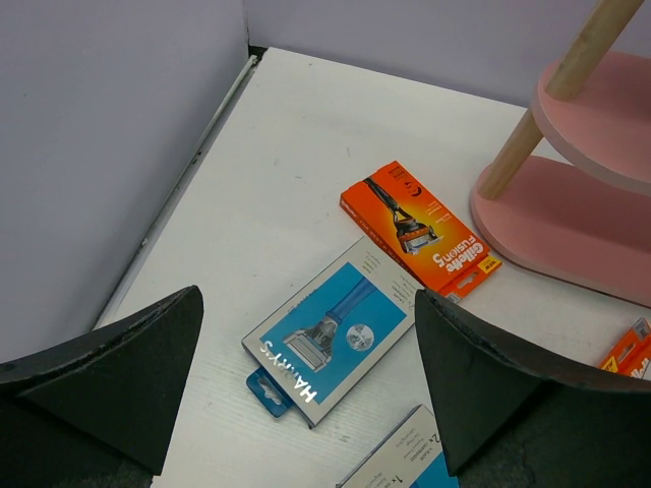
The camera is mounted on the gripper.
When the box located at (321, 341) is moved to the orange pack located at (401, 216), is the motion up or down in the image?
1. up
2. down
1
Does the width of the box located at (321, 341) fall short of 3 inches?
1. No
2. Yes
1
